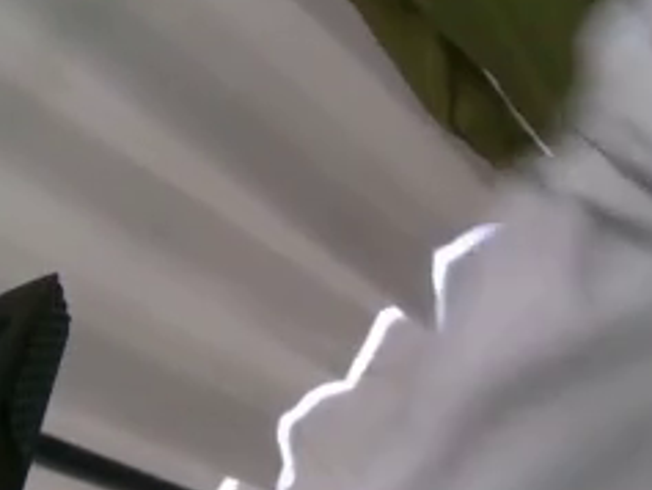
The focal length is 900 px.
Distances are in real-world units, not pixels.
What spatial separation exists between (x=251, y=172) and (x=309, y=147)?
0.10 meters

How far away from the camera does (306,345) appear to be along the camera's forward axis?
155.0 centimetres

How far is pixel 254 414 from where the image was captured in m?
1.59

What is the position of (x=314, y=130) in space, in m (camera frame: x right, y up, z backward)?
(-0.014, 0.163, -1.313)

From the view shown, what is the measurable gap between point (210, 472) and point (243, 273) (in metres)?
0.38

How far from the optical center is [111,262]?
50.54 inches

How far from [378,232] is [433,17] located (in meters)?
0.82

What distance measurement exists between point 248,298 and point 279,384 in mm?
220

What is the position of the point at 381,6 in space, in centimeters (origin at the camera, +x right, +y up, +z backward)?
(4.0, 17.0, -65.9)

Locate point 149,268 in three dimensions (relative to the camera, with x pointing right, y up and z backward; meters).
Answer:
(-0.257, -0.036, -1.321)

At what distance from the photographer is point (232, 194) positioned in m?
1.30

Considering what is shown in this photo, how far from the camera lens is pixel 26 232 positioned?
47.12 inches

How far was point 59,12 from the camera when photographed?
3.465 ft

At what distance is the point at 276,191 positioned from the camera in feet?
4.35

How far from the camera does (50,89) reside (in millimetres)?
1102

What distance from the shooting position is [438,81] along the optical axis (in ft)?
2.31

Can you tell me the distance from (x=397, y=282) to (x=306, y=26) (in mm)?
505

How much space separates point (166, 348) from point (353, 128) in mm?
458
